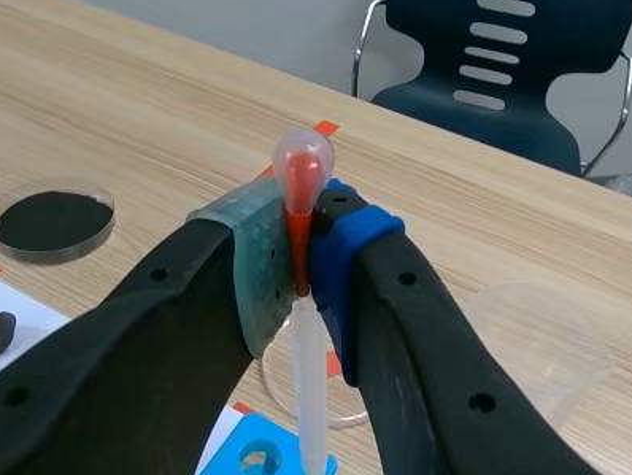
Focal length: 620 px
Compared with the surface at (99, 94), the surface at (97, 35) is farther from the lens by 9.7 centimeters.
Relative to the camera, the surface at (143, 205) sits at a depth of 51.8 centimeters.
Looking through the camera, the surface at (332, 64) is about 135.0 centimeters away.
